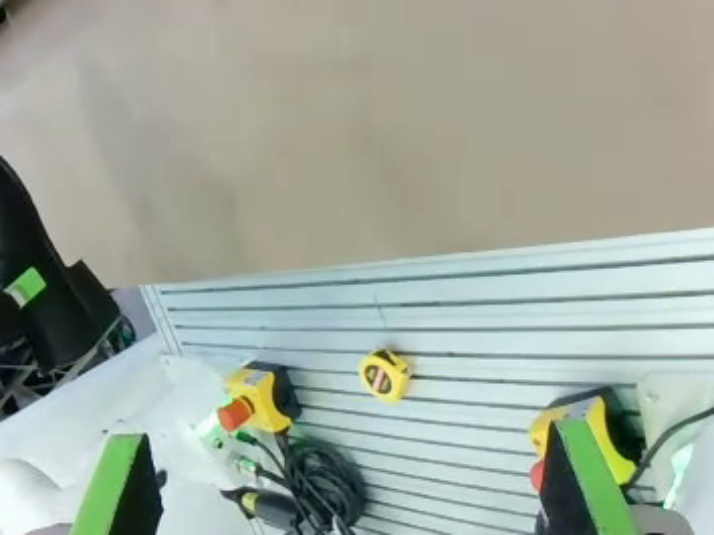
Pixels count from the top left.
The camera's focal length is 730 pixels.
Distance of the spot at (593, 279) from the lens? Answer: 623 millimeters
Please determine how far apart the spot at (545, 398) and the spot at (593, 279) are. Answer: 156 millimeters
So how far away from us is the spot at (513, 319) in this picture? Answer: 703 millimeters
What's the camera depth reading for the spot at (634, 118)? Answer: 396 millimeters
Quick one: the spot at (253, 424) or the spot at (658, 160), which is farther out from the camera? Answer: the spot at (253, 424)
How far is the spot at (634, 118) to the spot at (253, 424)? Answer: 729 millimeters
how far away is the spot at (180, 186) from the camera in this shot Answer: 720 millimeters
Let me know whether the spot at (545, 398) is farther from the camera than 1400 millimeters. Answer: no
